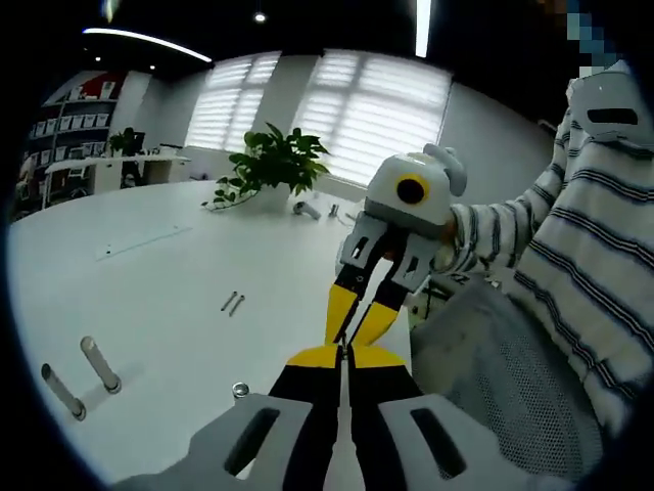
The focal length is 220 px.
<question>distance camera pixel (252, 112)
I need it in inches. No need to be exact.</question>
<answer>98</answer>
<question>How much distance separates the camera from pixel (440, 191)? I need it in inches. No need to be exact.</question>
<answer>6</answer>
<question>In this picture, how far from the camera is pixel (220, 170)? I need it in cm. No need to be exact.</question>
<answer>277</answer>
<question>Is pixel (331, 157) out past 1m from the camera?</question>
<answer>yep</answer>
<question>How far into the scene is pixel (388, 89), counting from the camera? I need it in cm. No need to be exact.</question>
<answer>200</answer>
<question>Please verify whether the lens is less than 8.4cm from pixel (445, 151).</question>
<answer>nope</answer>
